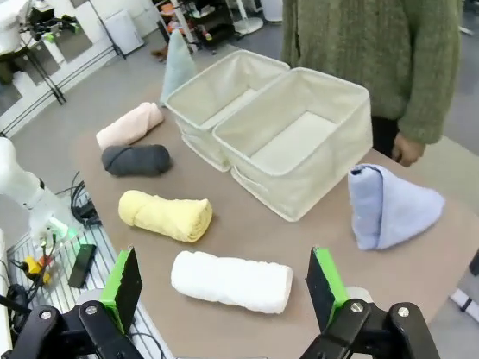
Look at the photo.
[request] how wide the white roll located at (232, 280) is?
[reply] 80 mm
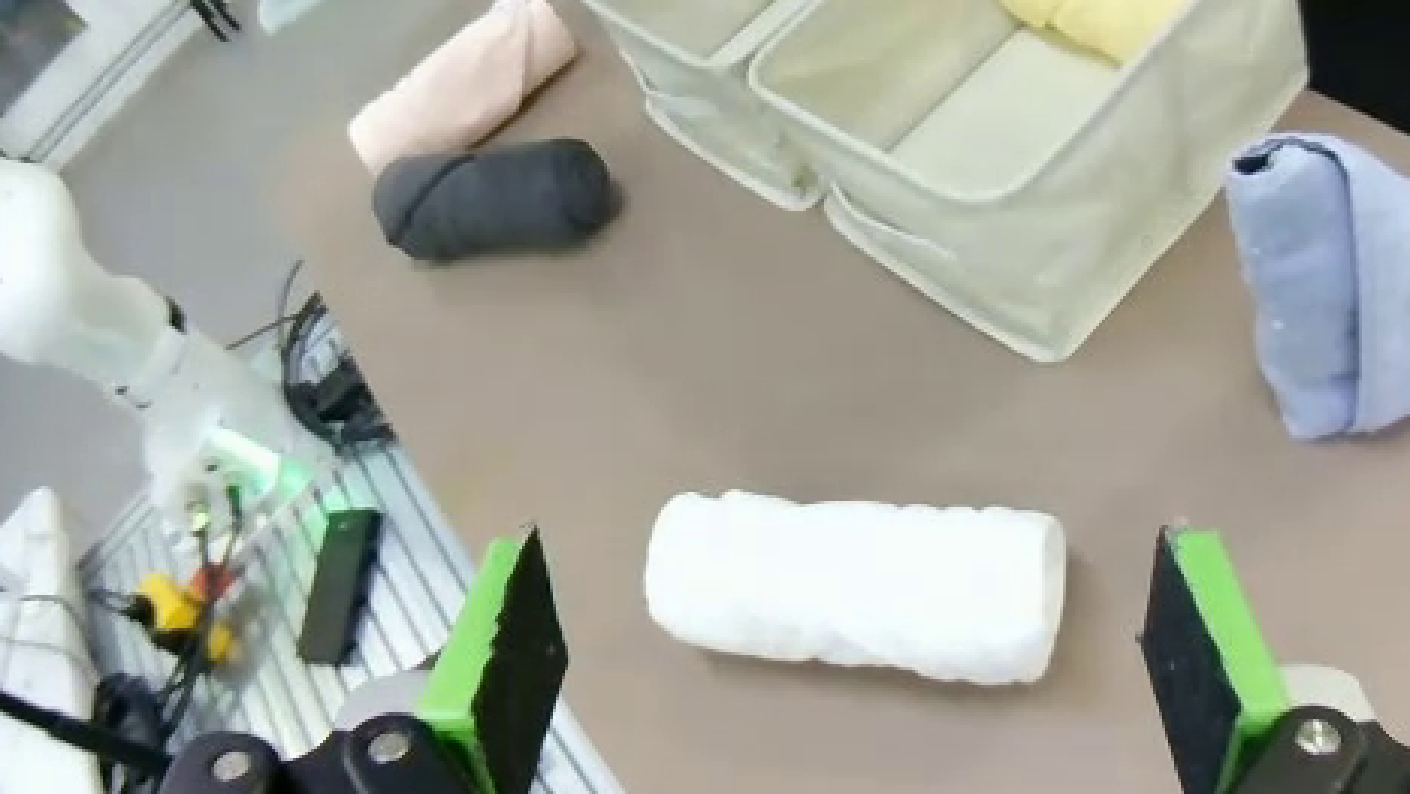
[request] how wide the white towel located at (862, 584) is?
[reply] 82 mm
